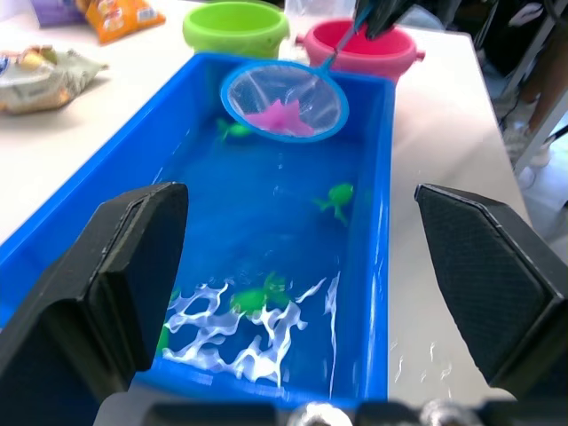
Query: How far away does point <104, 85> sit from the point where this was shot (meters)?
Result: The camera sees point <104, 85> at a depth of 0.46 meters.
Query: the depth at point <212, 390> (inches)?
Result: In this image, the depth of point <212, 390> is roughly 6 inches.
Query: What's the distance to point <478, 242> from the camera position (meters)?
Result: Point <478, 242> has a depth from the camera of 0.07 meters.
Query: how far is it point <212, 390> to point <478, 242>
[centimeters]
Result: Between point <212, 390> and point <478, 242>, the distance is 12 centimeters.
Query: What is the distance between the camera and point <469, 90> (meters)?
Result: Point <469, 90> sits 0.49 meters from the camera.
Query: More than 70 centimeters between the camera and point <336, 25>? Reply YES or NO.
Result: NO
